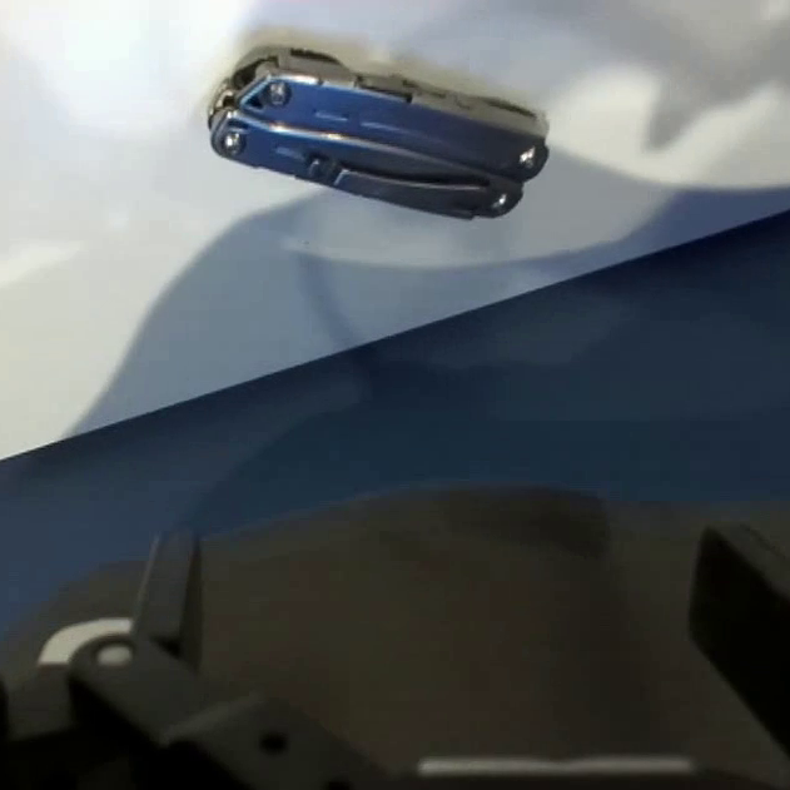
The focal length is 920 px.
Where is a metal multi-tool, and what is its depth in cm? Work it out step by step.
Location: (427, 148)
Endpoints: (216, 92), (535, 174)
Size in pixels = √((535 - 216)² + (174 - 92)²) = 329 px
Physical size ≈ 9.8 cm
Depth = focal length · physical size / size in pixels = 920 · 9.8 / 329 = 27.4 cm
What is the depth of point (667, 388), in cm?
30.0
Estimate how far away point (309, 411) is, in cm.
34.0
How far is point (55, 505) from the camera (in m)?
0.358
